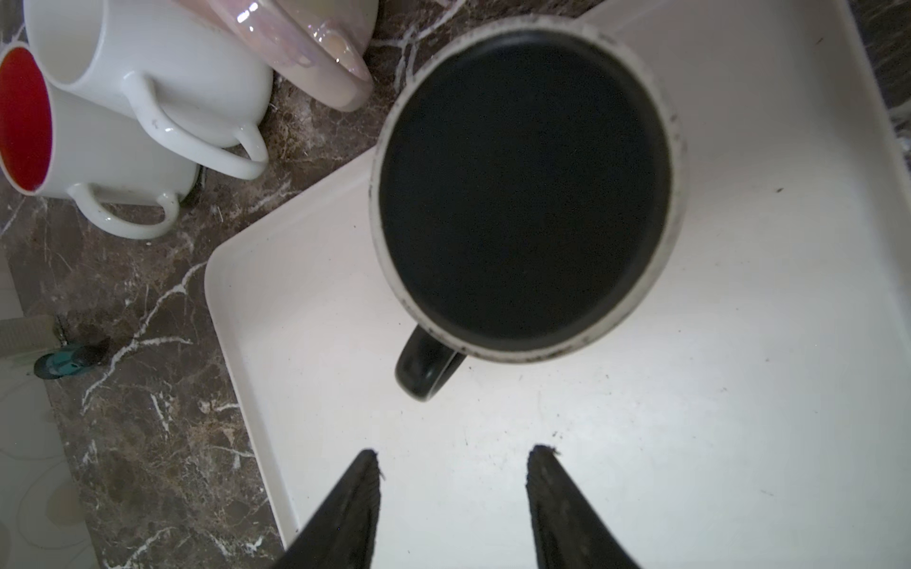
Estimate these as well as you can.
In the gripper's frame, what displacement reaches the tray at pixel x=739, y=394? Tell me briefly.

It's 132mm right, 21mm down and 45mm forward in the gripper's frame.

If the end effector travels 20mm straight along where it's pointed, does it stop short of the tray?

Yep

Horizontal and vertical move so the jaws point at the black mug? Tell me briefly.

Just 19mm right and 71mm up.

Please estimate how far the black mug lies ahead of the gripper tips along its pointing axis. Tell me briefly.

Roughly 19mm.

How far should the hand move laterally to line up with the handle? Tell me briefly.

It's 9mm left.

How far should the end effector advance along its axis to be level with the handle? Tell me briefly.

Roughly 25mm.

